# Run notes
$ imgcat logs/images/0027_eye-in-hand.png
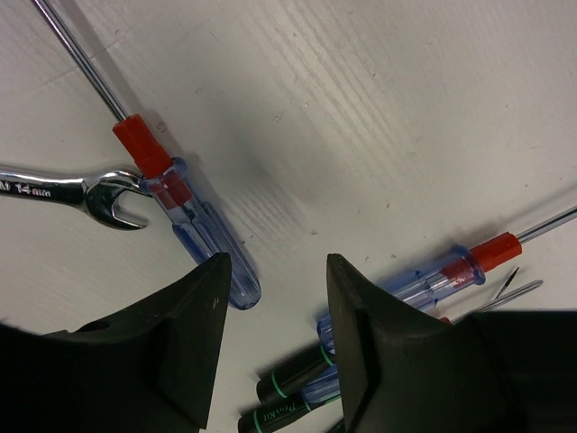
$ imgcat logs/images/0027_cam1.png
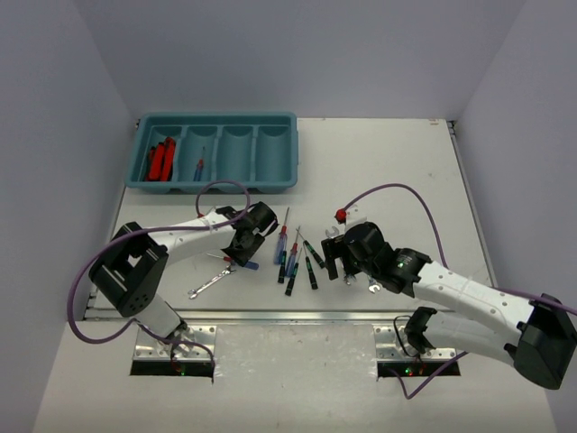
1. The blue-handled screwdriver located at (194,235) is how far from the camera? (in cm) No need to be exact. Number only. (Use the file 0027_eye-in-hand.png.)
15
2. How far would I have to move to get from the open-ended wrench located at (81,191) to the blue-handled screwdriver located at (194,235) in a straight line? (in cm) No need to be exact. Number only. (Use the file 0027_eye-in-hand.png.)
5
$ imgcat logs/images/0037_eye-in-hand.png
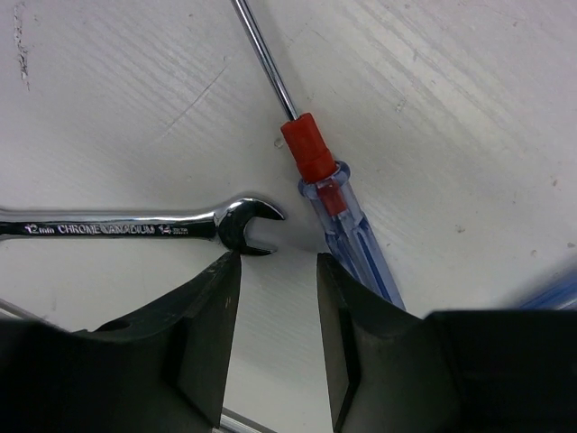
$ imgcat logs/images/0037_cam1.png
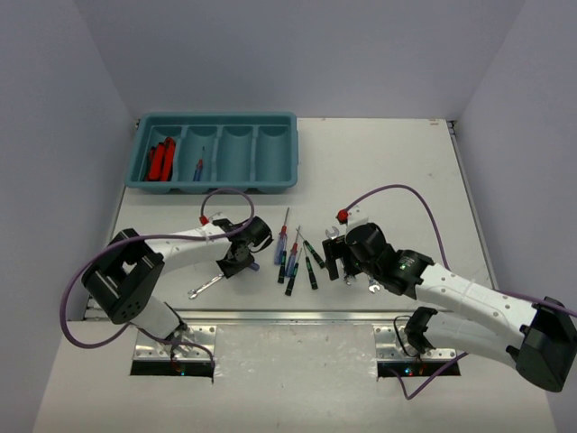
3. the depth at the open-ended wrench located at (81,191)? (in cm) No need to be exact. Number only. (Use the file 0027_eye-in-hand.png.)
14
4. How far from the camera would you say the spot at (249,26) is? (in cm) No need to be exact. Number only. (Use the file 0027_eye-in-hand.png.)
13
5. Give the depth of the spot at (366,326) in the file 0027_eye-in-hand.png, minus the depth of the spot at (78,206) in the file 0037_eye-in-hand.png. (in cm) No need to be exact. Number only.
-8
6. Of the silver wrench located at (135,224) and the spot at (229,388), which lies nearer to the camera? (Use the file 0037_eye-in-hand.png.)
silver wrench located at (135,224)
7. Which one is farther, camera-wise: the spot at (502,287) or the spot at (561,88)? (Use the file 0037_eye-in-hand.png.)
spot at (502,287)
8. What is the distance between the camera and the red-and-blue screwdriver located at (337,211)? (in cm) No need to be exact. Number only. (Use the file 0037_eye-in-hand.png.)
14
